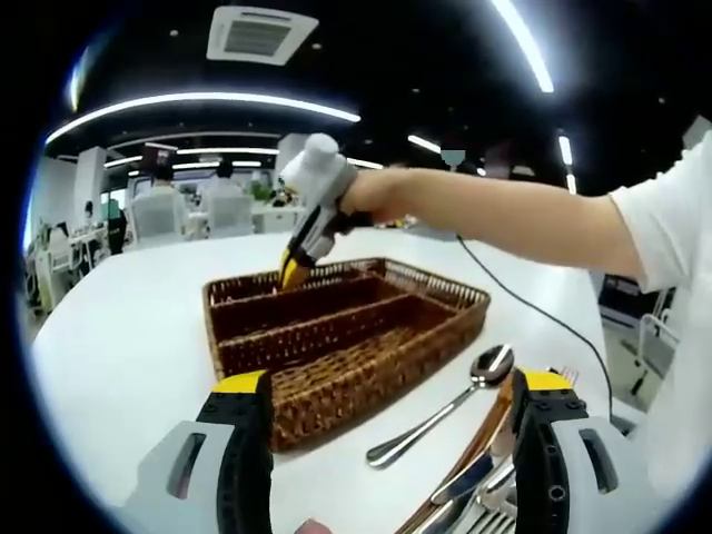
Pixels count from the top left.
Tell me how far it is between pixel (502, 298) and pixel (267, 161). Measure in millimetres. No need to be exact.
Around 4110 mm
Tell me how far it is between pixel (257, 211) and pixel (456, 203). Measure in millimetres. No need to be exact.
Around 2212 mm
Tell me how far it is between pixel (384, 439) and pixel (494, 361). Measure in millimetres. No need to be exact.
Around 146 mm
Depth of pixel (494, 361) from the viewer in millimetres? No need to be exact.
Around 222 mm
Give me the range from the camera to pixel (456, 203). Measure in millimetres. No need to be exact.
Around 242 mm
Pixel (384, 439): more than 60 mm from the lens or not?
Yes
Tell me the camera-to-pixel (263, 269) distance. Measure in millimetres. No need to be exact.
Around 484 mm
